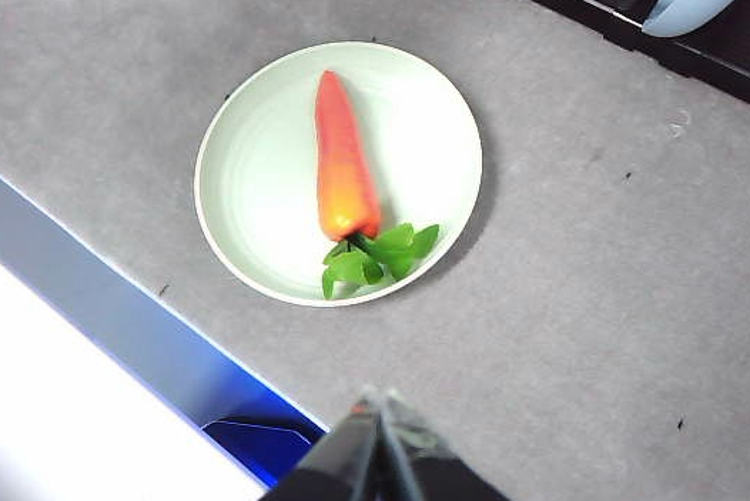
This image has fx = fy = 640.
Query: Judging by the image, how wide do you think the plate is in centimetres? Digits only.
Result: 19.9
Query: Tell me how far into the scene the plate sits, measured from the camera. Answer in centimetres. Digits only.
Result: 46.1
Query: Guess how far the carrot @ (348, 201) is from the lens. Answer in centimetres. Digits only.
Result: 41.2
